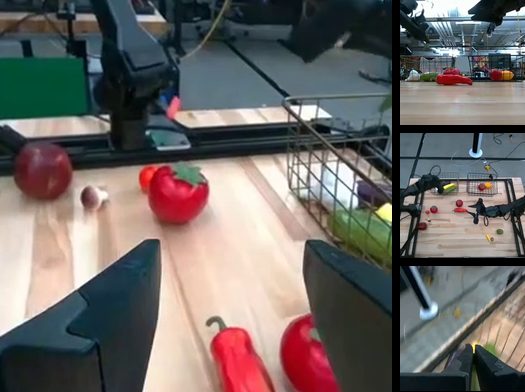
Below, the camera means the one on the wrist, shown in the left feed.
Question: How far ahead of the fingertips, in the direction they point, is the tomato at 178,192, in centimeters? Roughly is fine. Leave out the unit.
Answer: 31

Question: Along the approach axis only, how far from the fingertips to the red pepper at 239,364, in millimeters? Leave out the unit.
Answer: 129

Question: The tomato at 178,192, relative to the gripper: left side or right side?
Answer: left

